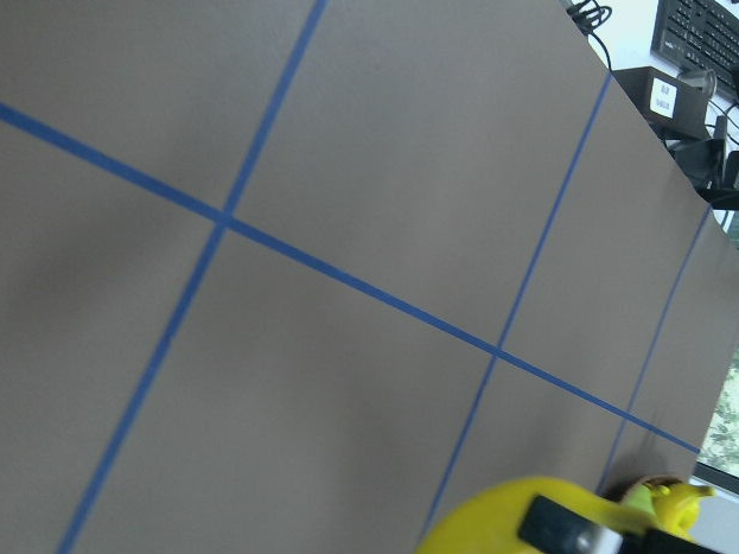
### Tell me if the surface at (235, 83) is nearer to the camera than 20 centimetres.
nope

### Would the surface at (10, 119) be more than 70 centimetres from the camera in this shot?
nope

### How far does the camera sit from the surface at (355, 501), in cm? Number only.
57.6

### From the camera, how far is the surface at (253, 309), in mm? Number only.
465

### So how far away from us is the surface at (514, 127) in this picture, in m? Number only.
0.623

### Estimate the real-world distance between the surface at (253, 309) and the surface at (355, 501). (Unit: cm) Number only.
25.0

